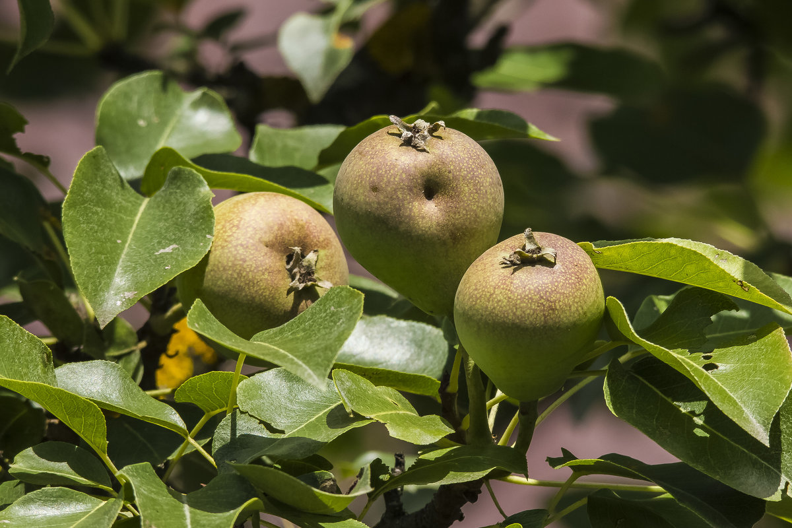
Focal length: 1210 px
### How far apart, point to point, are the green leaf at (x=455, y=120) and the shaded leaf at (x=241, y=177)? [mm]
53

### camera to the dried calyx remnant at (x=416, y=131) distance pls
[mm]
249

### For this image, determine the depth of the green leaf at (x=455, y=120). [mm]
291

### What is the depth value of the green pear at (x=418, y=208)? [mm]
242

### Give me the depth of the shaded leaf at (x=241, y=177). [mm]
279

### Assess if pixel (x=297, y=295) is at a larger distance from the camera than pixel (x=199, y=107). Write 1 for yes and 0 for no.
0

